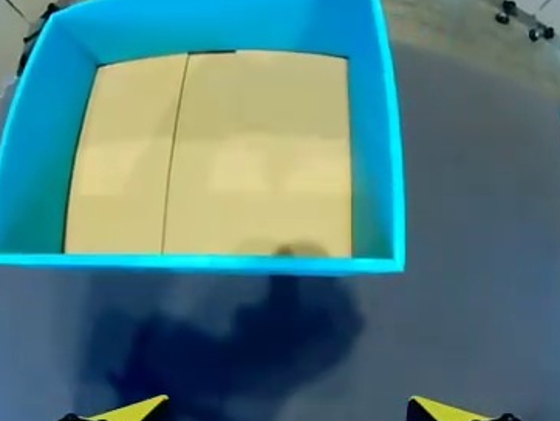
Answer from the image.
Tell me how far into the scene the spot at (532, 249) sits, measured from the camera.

Maybe 36.3 cm.

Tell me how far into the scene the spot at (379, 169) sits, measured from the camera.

Maybe 26.5 cm.

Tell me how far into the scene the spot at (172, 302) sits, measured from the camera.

Maybe 34.6 cm.

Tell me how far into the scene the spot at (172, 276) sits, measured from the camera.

Maybe 35.1 cm.

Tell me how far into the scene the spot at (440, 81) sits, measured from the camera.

Maybe 40.9 cm.

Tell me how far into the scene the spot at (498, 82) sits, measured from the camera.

Maybe 41.5 cm.

